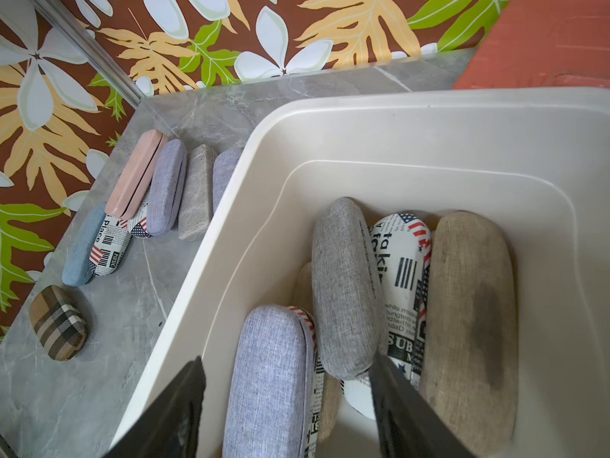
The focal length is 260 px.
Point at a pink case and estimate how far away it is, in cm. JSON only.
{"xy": [137, 174], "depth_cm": 44.2}
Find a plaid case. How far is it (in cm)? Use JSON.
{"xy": [56, 318], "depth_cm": 42.1}
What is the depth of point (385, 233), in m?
0.233
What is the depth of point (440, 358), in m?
0.176
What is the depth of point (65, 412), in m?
0.386
